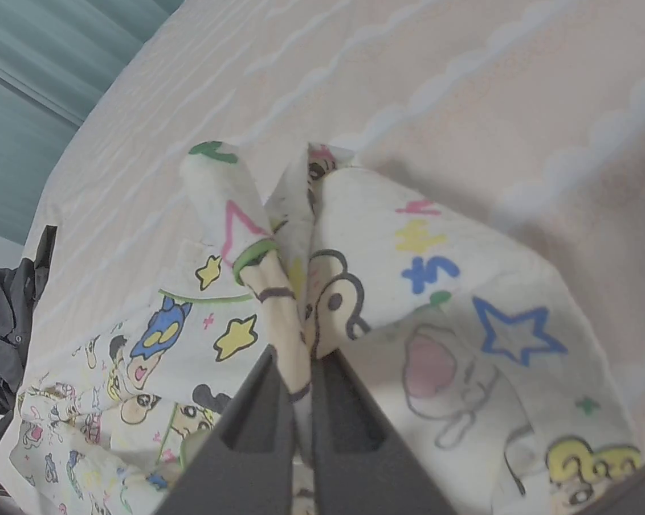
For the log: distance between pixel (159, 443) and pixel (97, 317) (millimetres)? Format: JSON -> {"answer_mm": 185}
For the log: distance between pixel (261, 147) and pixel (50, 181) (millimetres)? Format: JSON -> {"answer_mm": 1500}
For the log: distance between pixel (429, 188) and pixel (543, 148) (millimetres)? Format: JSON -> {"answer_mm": 53}
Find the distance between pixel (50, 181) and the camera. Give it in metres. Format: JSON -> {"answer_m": 1.020}
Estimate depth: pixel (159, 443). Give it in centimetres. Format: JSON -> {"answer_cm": 16.2}
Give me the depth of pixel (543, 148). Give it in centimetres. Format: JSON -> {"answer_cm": 10.2}
